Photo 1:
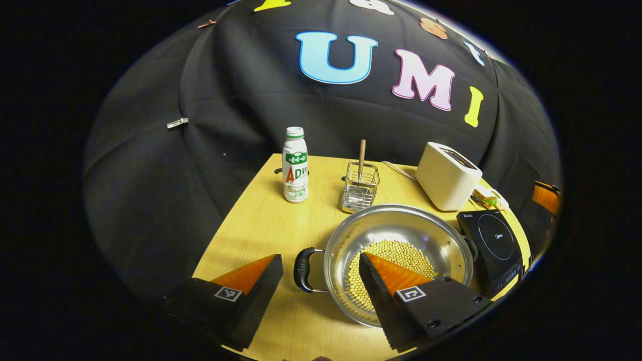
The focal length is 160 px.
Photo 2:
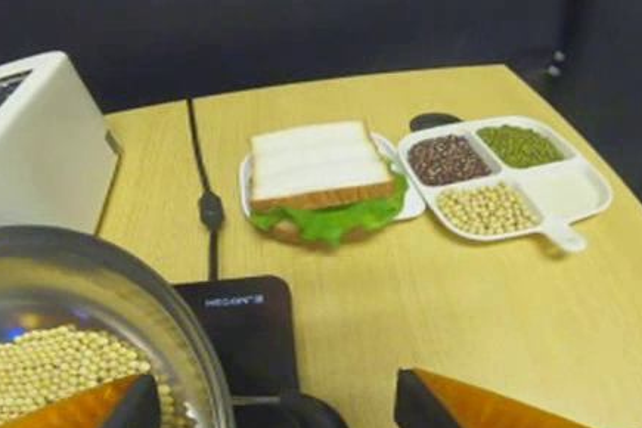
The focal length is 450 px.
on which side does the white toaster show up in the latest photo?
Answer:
left
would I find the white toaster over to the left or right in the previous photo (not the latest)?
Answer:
right
